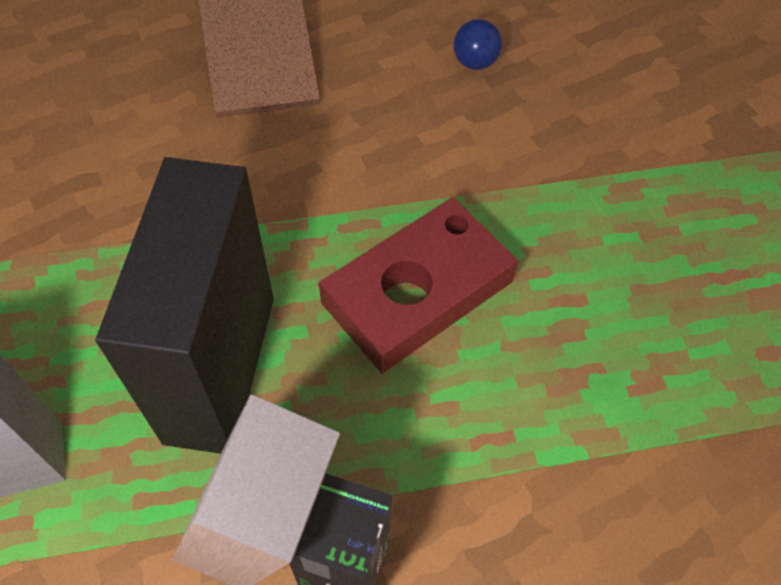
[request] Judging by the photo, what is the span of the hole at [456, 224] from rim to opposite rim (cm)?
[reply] 1.7 cm.
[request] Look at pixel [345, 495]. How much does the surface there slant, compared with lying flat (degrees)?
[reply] 0°.
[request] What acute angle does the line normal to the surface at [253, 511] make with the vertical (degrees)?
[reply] 17°.
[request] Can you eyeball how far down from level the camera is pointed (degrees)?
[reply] 59°.
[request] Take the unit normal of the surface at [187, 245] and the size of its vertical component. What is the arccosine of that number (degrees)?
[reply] 0°.
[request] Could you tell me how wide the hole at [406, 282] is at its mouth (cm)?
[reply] 3.4 cm.
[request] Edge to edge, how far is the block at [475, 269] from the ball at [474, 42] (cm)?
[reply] 14.5 cm.
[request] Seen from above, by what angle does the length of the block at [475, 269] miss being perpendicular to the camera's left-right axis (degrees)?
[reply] 50°.
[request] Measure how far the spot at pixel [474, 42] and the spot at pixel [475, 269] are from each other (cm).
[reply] 21.2 cm.
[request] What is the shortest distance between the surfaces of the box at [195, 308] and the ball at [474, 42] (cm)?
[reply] 25.7 cm.
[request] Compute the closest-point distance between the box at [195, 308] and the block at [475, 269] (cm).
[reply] 3.2 cm.
